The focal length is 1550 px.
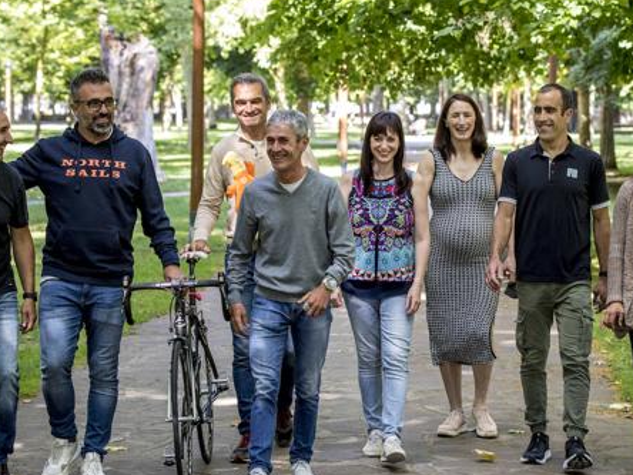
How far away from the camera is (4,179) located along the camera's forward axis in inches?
288

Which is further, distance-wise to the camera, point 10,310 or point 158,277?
point 158,277

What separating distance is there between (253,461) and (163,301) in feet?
30.7

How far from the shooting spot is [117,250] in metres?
7.42

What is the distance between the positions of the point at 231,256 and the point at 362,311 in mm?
967

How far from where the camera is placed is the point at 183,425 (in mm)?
7131

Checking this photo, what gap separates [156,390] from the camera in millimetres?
10424

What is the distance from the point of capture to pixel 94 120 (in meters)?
7.31

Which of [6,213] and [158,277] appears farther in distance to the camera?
[158,277]

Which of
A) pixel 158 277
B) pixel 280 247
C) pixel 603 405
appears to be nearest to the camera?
pixel 280 247

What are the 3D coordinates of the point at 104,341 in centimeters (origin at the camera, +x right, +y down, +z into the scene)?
(-102, 50, 745)

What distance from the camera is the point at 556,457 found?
819 cm

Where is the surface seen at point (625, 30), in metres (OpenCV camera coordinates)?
(4.16, -2.79, 20.87)

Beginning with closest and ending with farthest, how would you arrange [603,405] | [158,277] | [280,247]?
[280,247] < [603,405] < [158,277]

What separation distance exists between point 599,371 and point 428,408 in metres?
2.15

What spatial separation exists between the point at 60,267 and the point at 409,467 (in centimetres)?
205

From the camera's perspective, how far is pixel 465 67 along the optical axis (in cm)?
2114

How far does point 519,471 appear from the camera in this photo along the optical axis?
7780 millimetres

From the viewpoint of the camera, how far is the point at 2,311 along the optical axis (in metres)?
7.34

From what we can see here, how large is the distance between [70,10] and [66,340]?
34.6m

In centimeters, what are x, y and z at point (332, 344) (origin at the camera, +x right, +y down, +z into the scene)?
(14, 89, 1287)

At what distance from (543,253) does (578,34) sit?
39.1 ft

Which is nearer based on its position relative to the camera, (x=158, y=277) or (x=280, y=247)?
(x=280, y=247)
